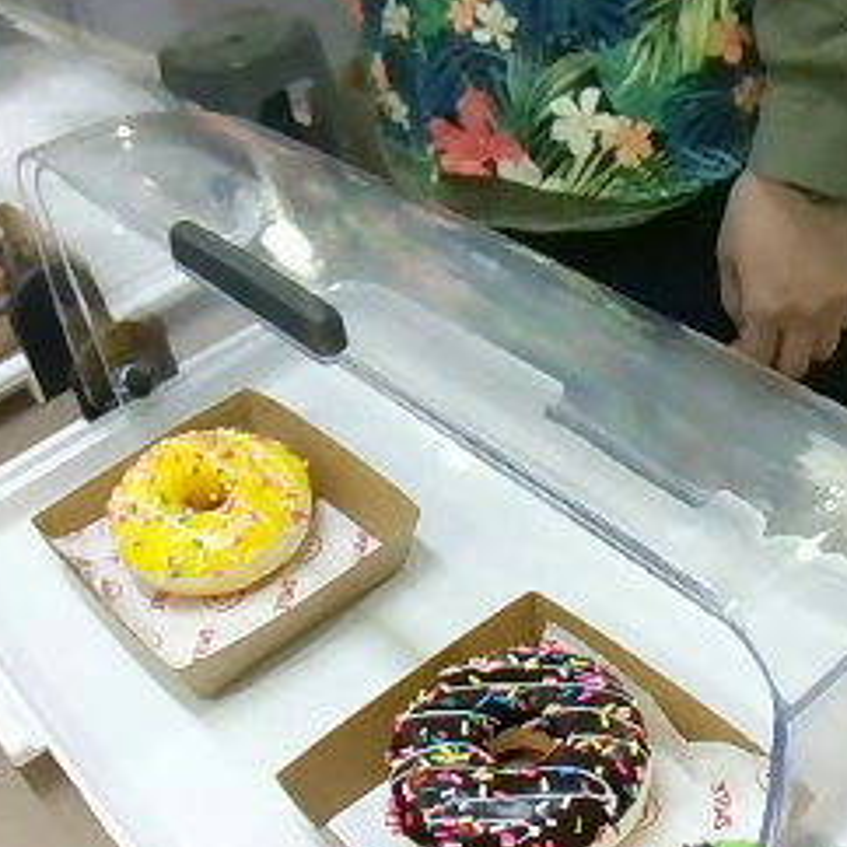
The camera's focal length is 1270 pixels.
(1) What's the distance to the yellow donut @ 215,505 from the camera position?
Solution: The camera is 58.3 cm from the yellow donut @ 215,505.
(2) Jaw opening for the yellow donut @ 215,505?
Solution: I'd say 9.3 cm.
